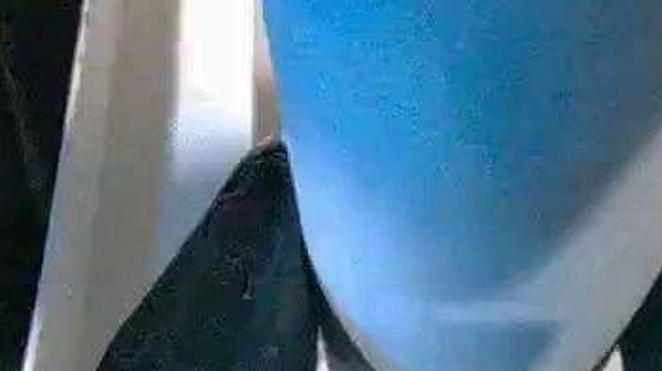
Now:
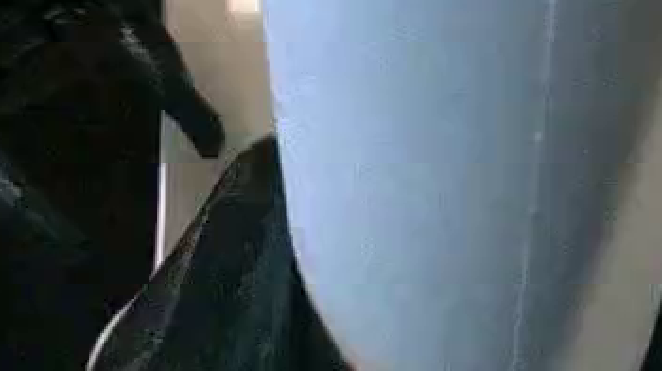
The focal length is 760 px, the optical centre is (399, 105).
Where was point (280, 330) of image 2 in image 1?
on the gripper
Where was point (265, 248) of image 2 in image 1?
on the gripper
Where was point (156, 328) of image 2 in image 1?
on the gripper
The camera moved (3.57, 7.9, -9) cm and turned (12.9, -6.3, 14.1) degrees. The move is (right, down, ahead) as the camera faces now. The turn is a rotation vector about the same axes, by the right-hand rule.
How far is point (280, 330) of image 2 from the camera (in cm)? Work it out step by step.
Match in image 1: it moves with the camera, so can't triangulate
Estimated depth ≈ 6.5 cm
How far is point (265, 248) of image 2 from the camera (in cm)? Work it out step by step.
Match in image 1: it moves with the camera, so can't triangulate
Estimated depth ≈ 7.0 cm
